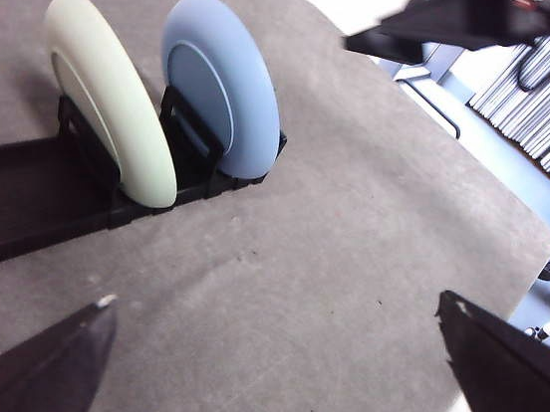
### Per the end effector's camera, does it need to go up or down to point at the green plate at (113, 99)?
up

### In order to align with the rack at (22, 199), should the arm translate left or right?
left

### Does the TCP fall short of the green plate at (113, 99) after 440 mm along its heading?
no

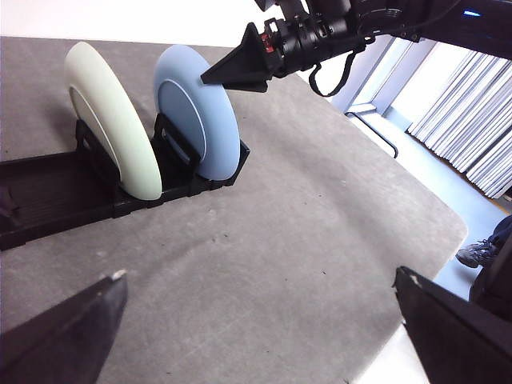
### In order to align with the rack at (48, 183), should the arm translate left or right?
left

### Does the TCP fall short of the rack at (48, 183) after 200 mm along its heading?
yes

